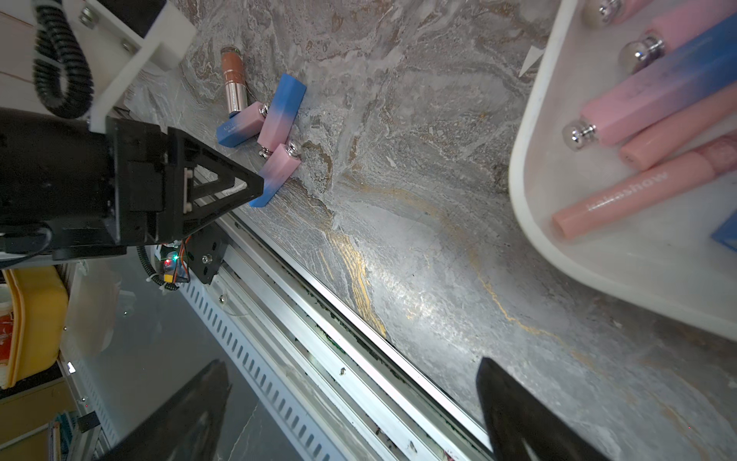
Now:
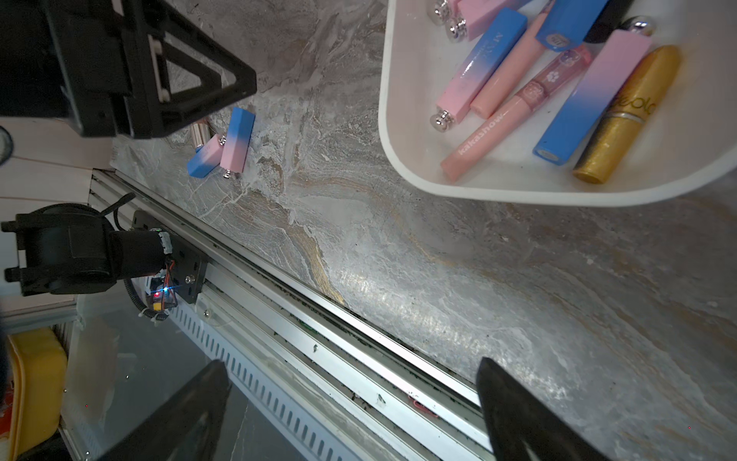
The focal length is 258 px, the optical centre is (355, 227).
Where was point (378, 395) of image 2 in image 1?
[409, 442]
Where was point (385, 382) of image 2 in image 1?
[418, 428]
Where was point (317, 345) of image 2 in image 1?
[345, 368]
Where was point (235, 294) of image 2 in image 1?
[256, 287]
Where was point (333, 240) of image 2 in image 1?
[385, 262]
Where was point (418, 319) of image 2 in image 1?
hidden
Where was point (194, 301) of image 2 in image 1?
[208, 282]
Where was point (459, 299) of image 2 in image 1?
[535, 373]
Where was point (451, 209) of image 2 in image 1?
[549, 268]
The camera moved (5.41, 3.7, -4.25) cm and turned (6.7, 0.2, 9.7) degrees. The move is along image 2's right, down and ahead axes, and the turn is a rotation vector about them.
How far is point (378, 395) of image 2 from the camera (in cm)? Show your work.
Match in image 1: (409, 442)
Lens distortion: small, but non-square pixels can throw off triangulation
Depth ≈ 23.8 cm
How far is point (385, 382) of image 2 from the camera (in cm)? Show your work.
Match in image 1: (418, 428)
Lens distortion: small, but non-square pixels can throw off triangulation
Depth ≈ 24.3 cm
